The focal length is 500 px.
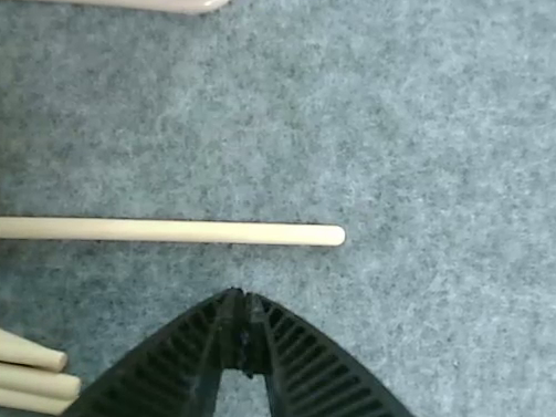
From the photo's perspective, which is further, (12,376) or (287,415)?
(12,376)

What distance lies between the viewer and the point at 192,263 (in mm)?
139

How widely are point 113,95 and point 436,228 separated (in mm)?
101

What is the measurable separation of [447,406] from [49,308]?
0.11m

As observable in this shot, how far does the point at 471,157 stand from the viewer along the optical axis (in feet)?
0.49

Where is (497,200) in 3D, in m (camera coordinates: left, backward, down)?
(-0.065, -0.147, -0.002)

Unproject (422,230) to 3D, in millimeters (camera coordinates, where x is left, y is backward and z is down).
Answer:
(-42, -144, 6)

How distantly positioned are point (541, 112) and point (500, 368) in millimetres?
77

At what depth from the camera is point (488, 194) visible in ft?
0.48

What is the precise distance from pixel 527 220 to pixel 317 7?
90 millimetres

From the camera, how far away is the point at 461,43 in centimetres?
15.4

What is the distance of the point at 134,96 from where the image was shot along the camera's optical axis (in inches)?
5.72

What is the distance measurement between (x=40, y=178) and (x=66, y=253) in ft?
0.07

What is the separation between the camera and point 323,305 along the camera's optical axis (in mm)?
139

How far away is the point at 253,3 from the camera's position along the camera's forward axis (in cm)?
15.2

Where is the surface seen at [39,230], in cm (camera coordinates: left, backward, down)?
(6.4, -13.4, 0.6)

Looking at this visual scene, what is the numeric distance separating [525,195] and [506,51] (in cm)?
4.5

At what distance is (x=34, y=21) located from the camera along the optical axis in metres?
0.15

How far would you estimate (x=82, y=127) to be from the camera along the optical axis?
0.14 meters

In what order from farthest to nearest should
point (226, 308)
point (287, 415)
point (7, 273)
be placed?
point (7, 273) > point (226, 308) > point (287, 415)

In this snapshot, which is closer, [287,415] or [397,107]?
[287,415]

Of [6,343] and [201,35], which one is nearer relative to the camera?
[6,343]

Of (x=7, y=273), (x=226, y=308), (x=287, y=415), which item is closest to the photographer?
(x=287, y=415)
